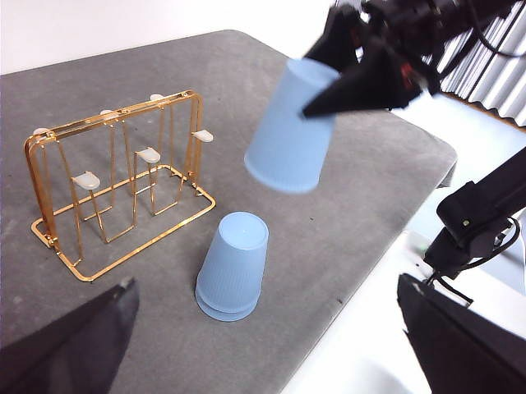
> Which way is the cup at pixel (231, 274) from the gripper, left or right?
Left
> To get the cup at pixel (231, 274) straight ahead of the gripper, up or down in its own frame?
Down
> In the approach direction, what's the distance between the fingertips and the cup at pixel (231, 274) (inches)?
10.3 inches
